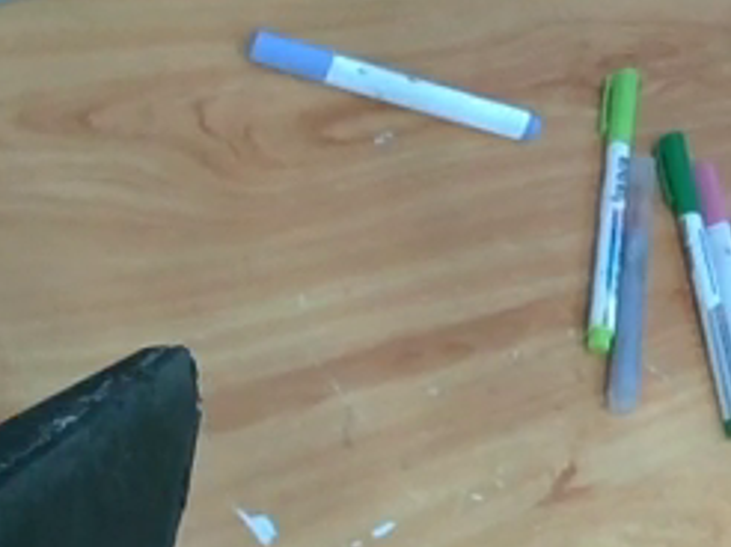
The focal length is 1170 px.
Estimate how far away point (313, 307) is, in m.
0.41
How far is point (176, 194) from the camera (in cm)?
39.7
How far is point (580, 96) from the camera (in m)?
0.52
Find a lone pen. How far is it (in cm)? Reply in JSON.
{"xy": [393, 84], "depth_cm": 45.5}
